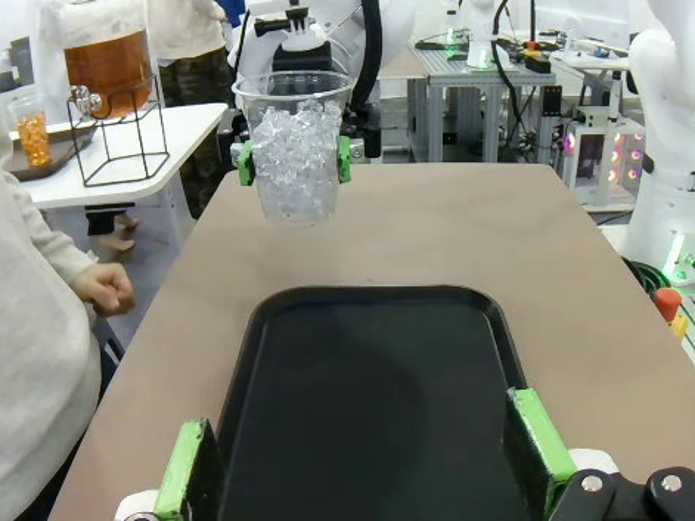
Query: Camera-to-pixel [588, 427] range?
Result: 42 cm
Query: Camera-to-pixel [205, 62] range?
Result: 216 cm
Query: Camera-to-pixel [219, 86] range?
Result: 224 cm
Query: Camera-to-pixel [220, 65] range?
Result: 221 cm
